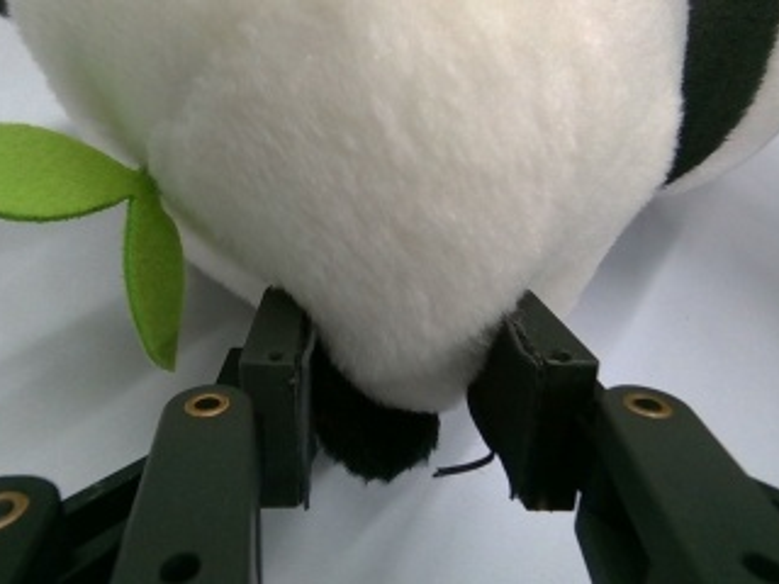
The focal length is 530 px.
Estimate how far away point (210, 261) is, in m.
0.110
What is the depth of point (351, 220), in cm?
8.3
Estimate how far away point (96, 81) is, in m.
0.091
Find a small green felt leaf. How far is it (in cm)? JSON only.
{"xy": [152, 261], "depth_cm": 9.7}
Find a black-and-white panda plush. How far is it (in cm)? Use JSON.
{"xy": [407, 152], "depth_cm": 7.7}
